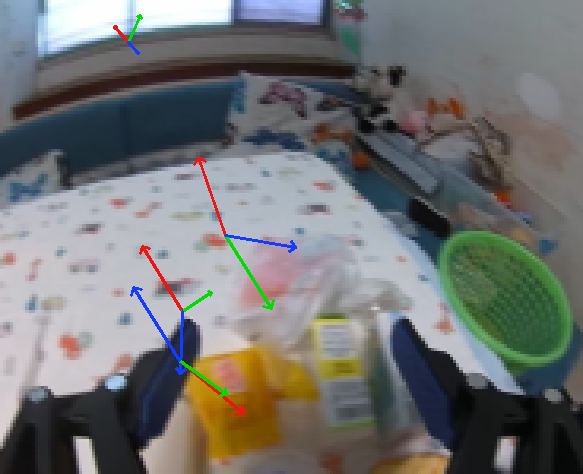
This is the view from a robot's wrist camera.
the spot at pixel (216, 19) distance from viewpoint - 1.544 m
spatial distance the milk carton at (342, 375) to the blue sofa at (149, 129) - 1.256 m
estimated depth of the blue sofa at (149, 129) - 1.117 m
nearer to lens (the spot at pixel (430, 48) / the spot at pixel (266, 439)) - the spot at pixel (266, 439)
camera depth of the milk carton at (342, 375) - 0.204 m
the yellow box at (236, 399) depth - 0.196 m
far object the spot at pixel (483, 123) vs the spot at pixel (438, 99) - the spot at pixel (438, 99)
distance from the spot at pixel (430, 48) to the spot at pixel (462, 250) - 1.157 m
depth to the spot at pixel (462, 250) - 0.452 m
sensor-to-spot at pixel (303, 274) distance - 0.259 m
